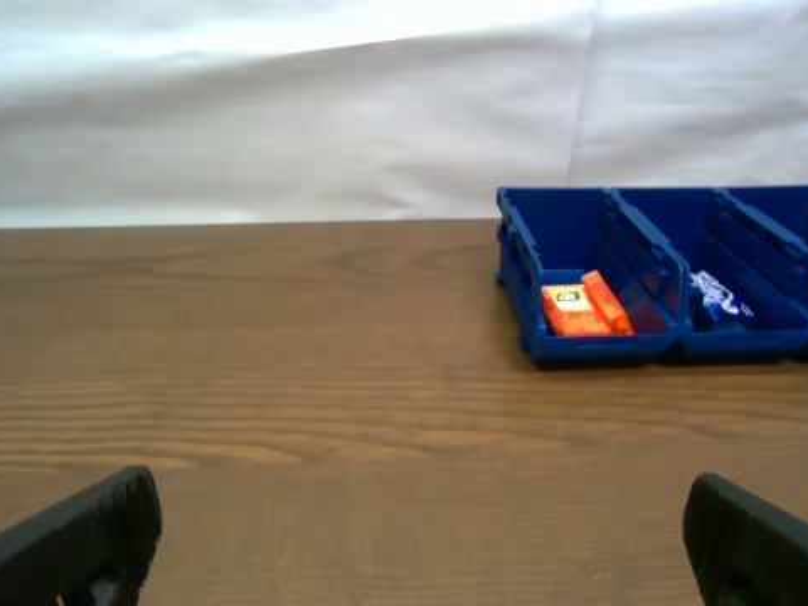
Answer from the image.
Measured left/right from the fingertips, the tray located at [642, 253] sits 5.9 in right.
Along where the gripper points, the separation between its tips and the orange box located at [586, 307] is 11.6 in.
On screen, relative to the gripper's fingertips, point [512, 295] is higher.
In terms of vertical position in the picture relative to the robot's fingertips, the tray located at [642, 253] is further up.
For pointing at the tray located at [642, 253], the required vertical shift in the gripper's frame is down.
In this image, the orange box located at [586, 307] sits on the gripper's right.
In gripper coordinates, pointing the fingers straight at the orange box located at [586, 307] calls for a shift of 4.3 in right and 4.2 in down.
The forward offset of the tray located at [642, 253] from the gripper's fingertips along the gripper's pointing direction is 12.4 in.
